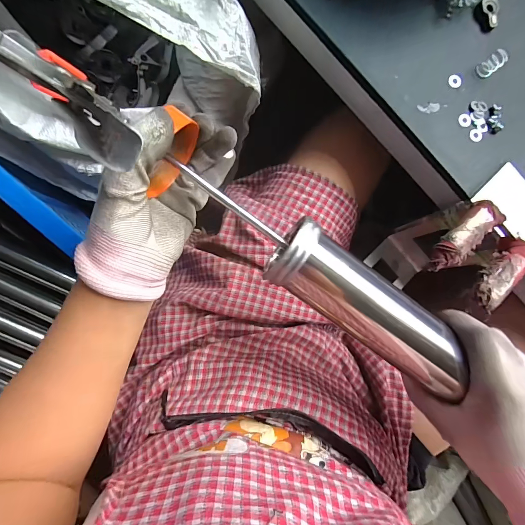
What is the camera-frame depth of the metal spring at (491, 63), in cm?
30.0
